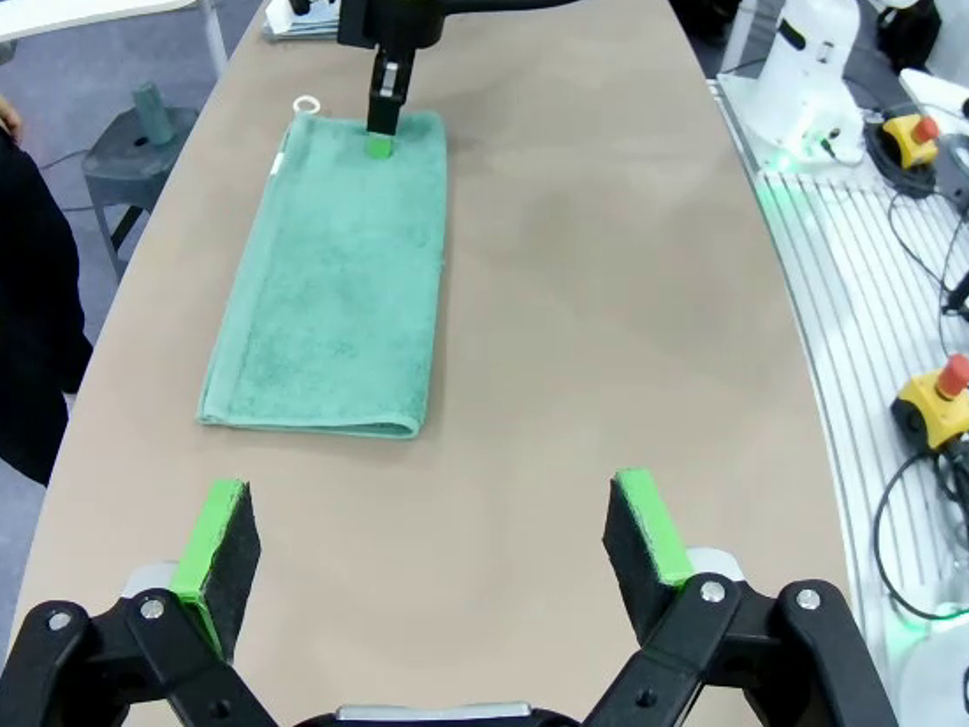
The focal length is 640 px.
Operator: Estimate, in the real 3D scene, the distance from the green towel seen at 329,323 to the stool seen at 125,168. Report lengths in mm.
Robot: 1085 millimetres
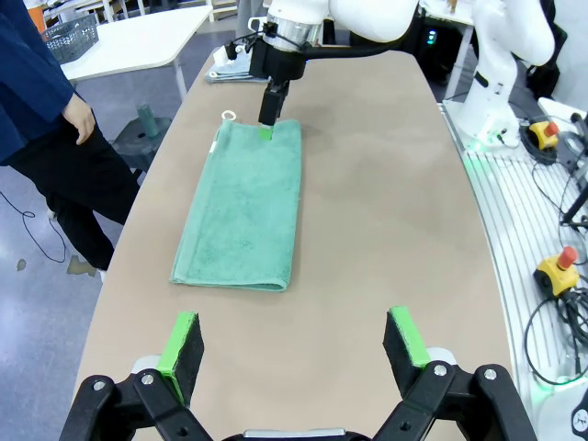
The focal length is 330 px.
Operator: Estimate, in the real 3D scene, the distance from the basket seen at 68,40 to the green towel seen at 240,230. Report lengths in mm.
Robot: 1146 millimetres
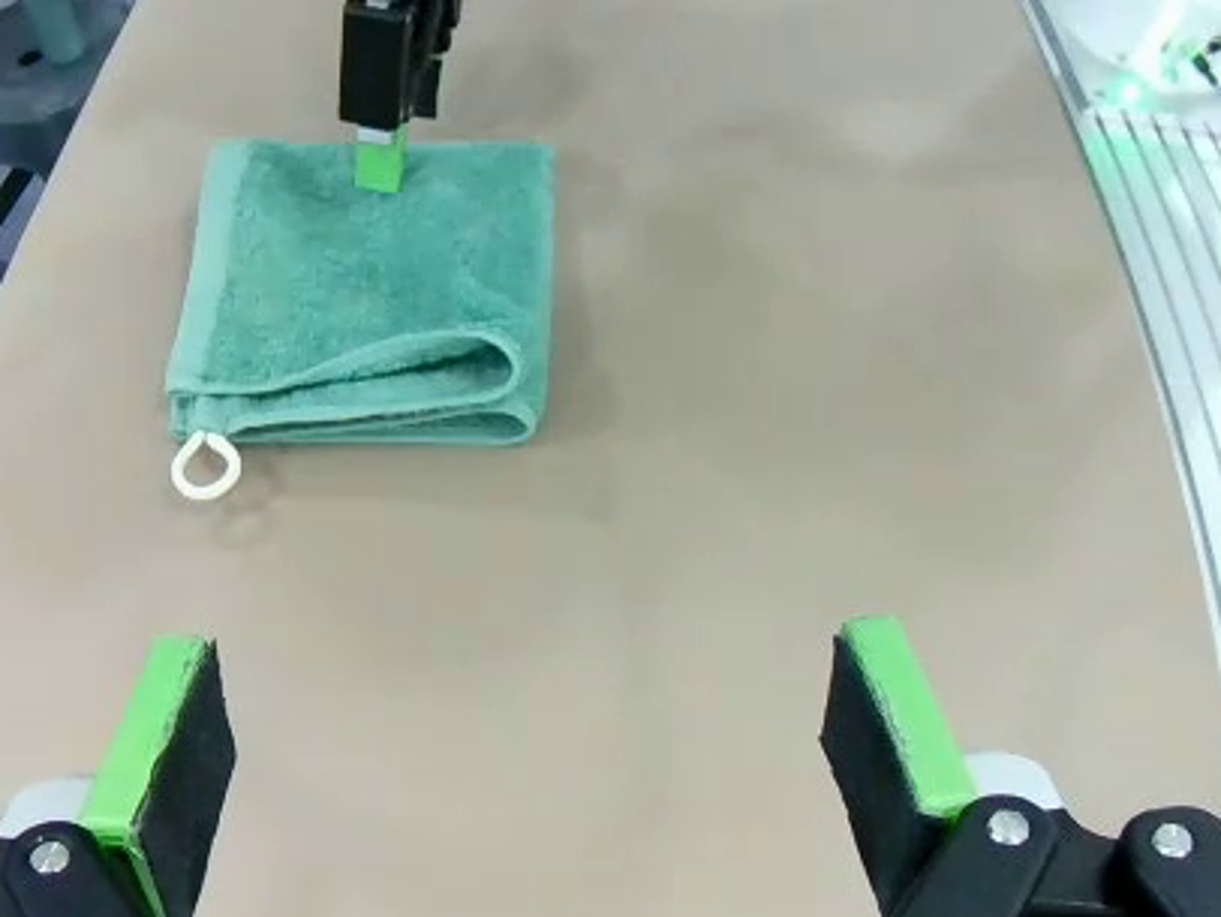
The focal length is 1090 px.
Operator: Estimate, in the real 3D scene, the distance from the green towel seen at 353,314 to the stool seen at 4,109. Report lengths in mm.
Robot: 1056 millimetres
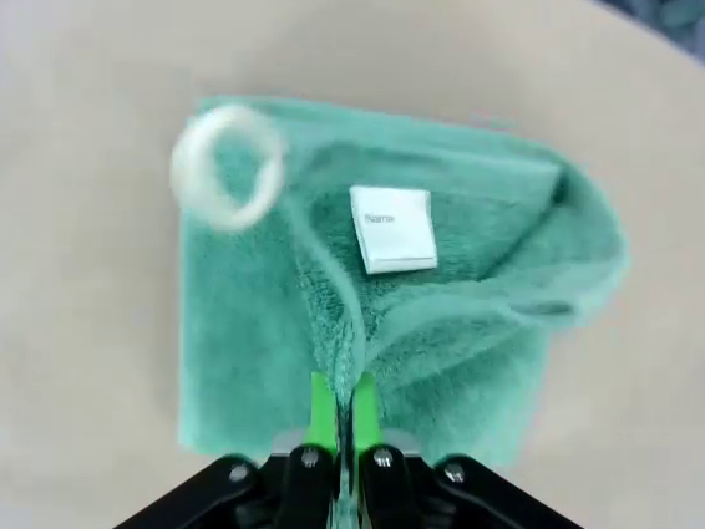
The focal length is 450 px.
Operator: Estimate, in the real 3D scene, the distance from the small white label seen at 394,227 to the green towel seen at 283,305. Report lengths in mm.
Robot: 59 millimetres
